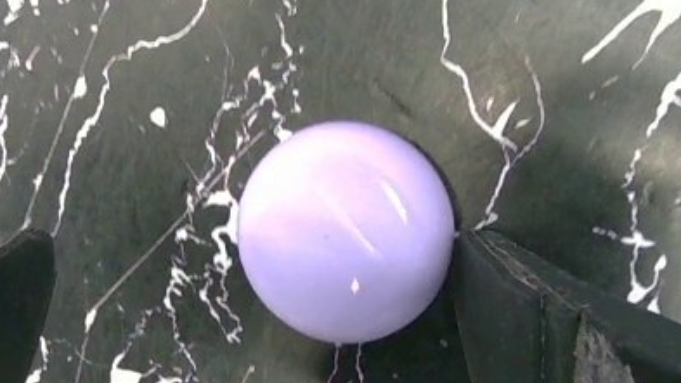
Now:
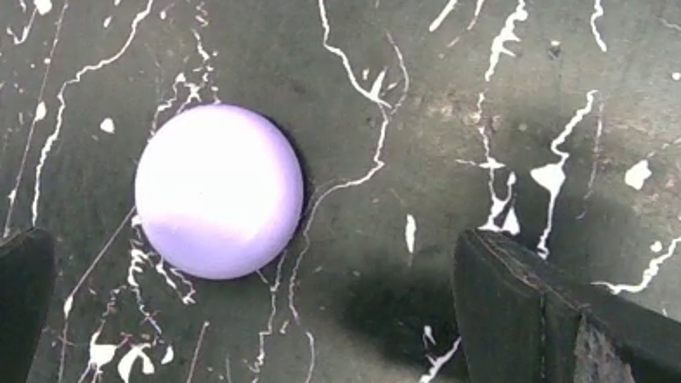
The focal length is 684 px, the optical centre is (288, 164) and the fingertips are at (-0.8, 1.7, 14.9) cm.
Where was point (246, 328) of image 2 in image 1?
[299, 382]
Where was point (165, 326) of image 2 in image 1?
[202, 363]
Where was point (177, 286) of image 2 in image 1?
[222, 320]
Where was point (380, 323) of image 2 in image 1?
out of view
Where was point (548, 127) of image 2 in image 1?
out of view
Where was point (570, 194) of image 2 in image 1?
out of view
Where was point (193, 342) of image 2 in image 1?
out of view
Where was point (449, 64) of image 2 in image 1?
[600, 108]
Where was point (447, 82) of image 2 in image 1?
[595, 130]
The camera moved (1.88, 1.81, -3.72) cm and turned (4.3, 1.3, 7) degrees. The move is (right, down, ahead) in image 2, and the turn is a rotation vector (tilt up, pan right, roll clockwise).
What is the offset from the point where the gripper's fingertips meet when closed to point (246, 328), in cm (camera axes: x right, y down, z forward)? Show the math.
In image 1: (299, 382)
Lens distortion: small
Corrected for the turn = (299, 382) rotated by (-4.3, -1.3, -7) degrees = (314, 438)
Disparity in y = 438 − 328 = 110 px
Pixels from centre = 438 − 164 = 274 px
Depth = (focal length × move down − pixels from centre × move ahead) ÷ disparity = (684 × 1.81 − 274 × (-3.72)) ÷ 110 = (1238.04 − (-1019.28)) ÷ 110 = 2257.32 ÷ 110 = 20.5 cm
Right of the camera = (x − centre x) × depth ÷ focal length = (246 − 288) × 20.5 ÷ 684 = -1.3 cm
Down from the camera = (y − centre y) × depth ÷ focal length = (328 − 164) × 20.5 ÷ 684 = 4.9 cm
From the fingertips = (right, down, depth) − fingertips = (-1.3, 4.9, 20.5) − (-0.8, 1.7, 14.9) = (-0.5, 3.2, 5.6) cm
Would closing now pinch that exact spot? no
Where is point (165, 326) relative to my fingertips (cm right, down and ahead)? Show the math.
In image 1: (202, 363)
Lens distortion: small
Corrected for the turn = (202, 363) rotated by (-4.3, -1.3, -7) degrees = (213, 431)
Disparity in y = 431 − 326 = 105 px
Pixels from centre = 431 − 164 = 267 px
Depth = (focal length × move down − pixels from centre × move ahead) ÷ disparity = (684 × 1.81 − 267 × (-3.72)) ÷ 105 = (1238.04 − (-993.24)) ÷ 105 = 2231.28 ÷ 105 = 21.3 cm
Right of the camera = (x − centre x) × depth ÷ focal length = (165 − 288) × 21.3 ÷ 684 = -3.8 cm
Down from the camera = (y − centre y) × depth ÷ focal length = (326 − 164) × 21.3 ÷ 684 = 5.0 cm
From the fingertips = (right, down, depth) − fingertips = (-3.8, 5.0, 21.3) − (-0.8, 1.7, 14.9) = (-3.0, 3.3, 6.4) cm
Would closing now pinch that exact spot? no
